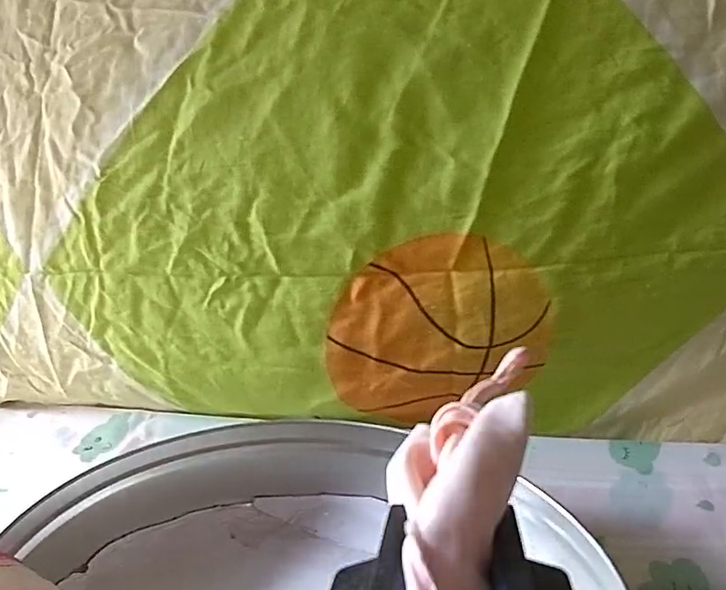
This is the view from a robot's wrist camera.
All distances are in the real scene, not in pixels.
The distance from the spot at pixel (707, 567) to the spot at pixel (558, 34) is 31.5 centimetres.
The estimated distance from the spot at pixel (171, 15) to the spot at pixel (616, 526) is 42.4 centimetres.
The real-world distance between the spot at pixel (272, 14) and the spot at pixel (710, 341) is approximately 36.2 centimetres.
Measured from the camera, the spot at pixel (272, 14) is 29.5 centimetres away.
Measured from the camera, the closer of the spot at pixel (710, 341) and the spot at pixel (140, 509) is the spot at pixel (140, 509).
The distance between the lens and the spot at pixel (171, 15) is 30.4 centimetres.
Looking through the camera, the spot at pixel (616, 526) is about 27.0 centimetres away.
